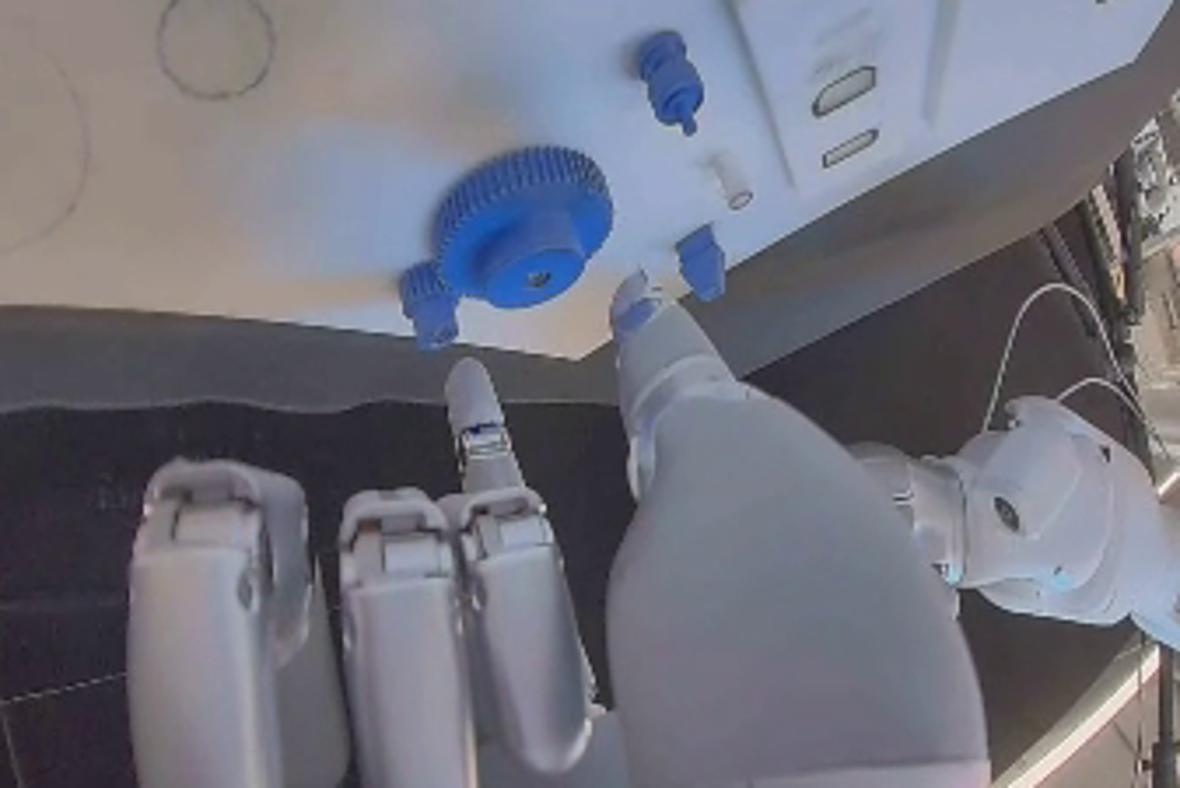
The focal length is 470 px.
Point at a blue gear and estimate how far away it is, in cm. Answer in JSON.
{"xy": [512, 232], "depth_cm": 13.5}
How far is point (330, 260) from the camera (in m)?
0.13
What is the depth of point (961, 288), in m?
0.54
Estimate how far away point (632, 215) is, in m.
0.18
